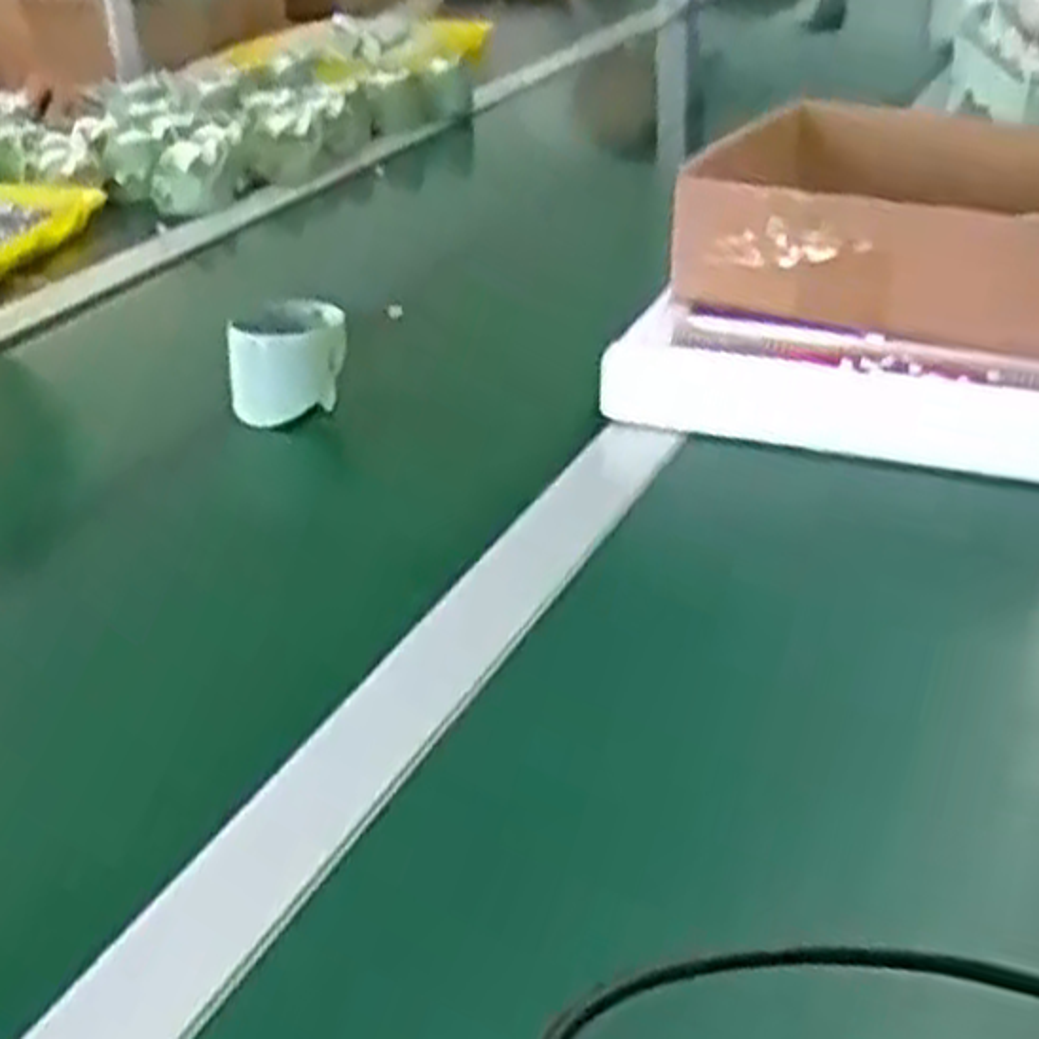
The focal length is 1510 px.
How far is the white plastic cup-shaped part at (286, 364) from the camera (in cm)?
84.5
